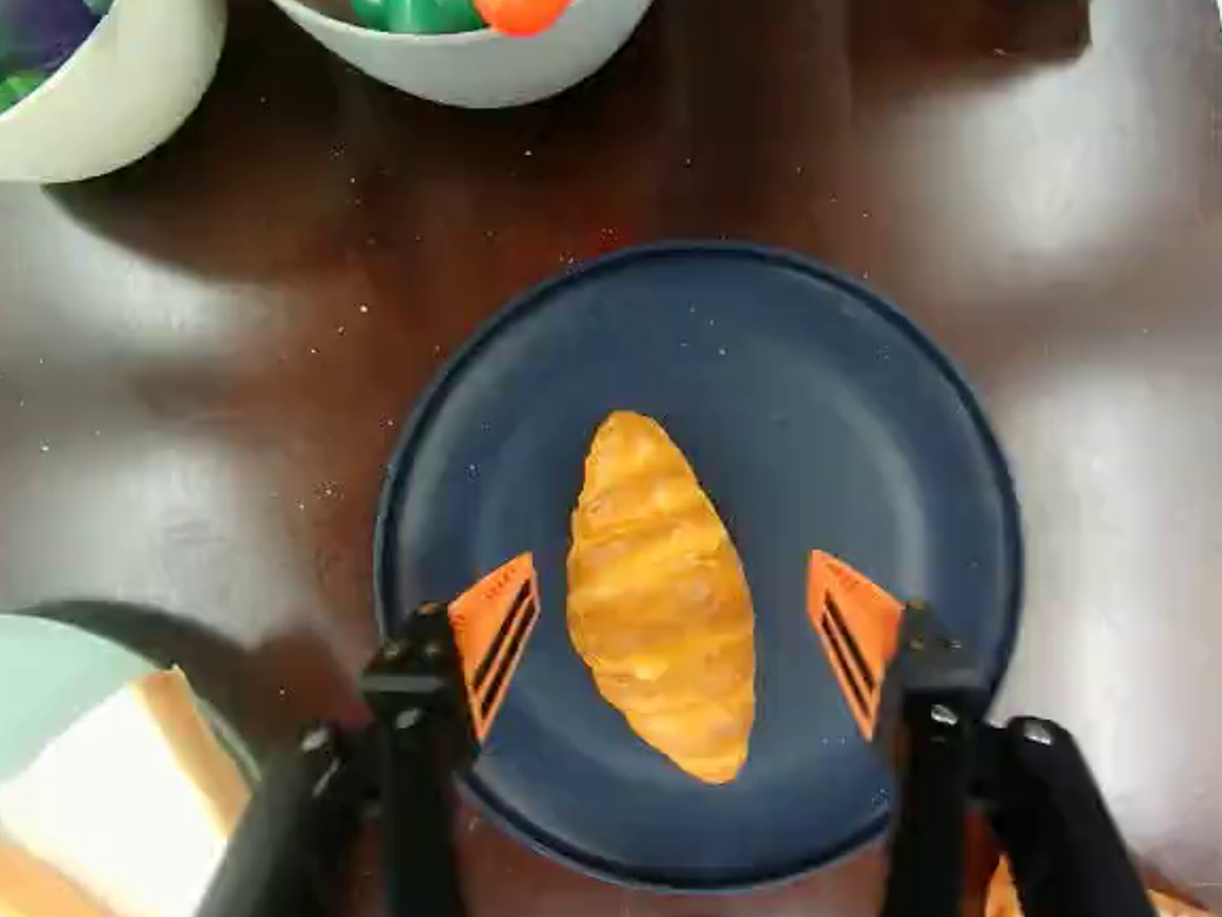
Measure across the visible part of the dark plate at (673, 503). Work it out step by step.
Physical span ~ 25.9 cm
Endpoints: (555, 278), (854, 847)
Span in the image = sqrt((854 - 555)**2 + (847 - 278)**2) = 643 px
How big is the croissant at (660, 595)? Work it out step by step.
Physical span ~ 11.7 cm
Endpoints: (660, 427), (660, 750)
Span in the image = 750 - 427 = 323 px
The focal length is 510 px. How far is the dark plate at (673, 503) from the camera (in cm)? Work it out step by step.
Depth = focal length * physical span / span in the image = 510 * 25.9 / 643 = 20.5 cm
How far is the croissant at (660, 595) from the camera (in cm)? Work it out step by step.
Depth = focal length * physical span / span in the image = 510 * 11.7 / 323 = 18.5 cm
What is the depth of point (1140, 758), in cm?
22.0
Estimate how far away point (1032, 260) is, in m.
0.219
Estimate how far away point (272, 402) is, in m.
0.215
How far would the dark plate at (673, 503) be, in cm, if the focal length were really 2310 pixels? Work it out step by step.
Depth = focal length * physical span / span in the image = 2310 * 25.9 / 643 = 93.0 cm
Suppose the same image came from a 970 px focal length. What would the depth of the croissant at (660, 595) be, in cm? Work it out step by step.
Depth = focal length * physical span / span in the image = 970 * 11.7 / 323 = 35.1 cm
